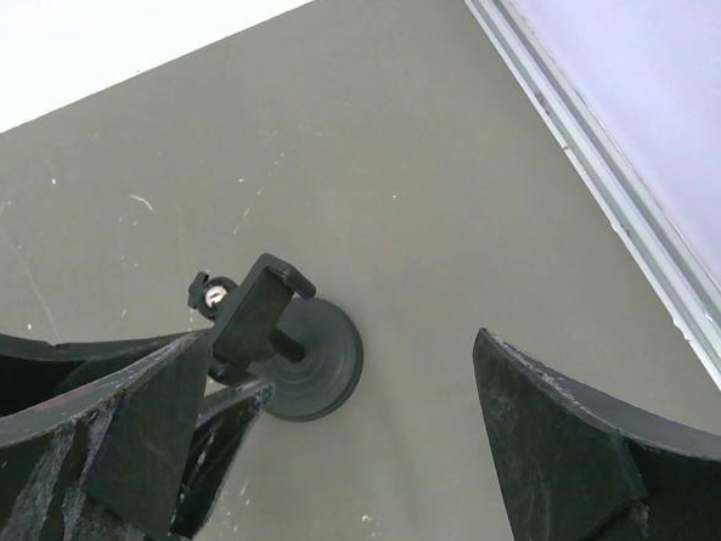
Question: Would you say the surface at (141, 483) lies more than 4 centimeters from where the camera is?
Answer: Yes

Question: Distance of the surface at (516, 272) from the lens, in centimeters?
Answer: The camera is 43.5 centimeters from the surface at (516, 272).

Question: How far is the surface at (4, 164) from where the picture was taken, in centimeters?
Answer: Depth: 60.6 centimeters.

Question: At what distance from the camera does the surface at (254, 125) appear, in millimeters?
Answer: 556 millimeters.

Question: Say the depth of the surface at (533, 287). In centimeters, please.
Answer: 42.7 centimeters or so.

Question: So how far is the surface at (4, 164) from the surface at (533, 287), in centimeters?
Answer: Just about 66.1 centimeters.

